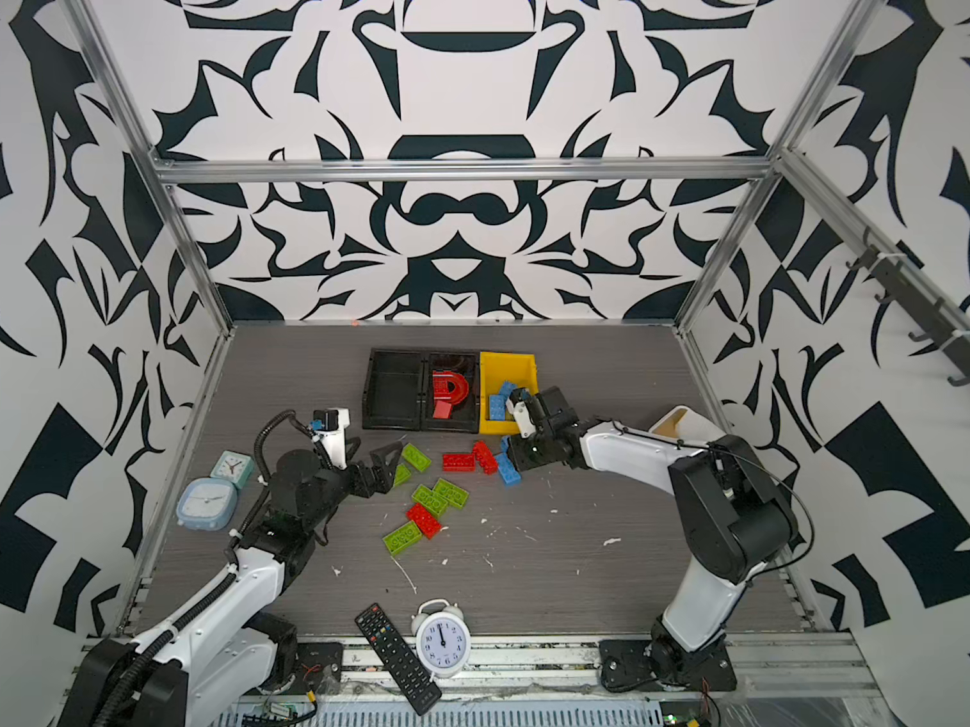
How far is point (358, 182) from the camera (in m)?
1.002
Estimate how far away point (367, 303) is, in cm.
123.9
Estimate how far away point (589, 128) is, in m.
0.914
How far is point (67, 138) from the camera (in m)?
0.749
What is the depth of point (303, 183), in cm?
100.2
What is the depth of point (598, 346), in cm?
125.0
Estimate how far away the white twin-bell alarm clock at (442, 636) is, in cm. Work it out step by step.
Endpoints: (415, 643), (470, 630)
Real size: about 8.8 cm
Size in pixels = sqrt((470 - 415)^2 + (643 - 630)^2) = 57 px
Focal length: about 490 px
Depth = focal length * real size / size in pixels = 490 * 8.8 / 57 = 75.6 cm
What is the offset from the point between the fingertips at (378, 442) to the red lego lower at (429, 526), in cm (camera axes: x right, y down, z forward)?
8.7, 16.1, 5.8
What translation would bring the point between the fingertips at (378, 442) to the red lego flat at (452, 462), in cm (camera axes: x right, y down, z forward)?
13.3, 6.1, 14.9
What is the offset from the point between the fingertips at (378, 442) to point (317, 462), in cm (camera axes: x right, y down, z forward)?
-6.2, 0.2, -18.0
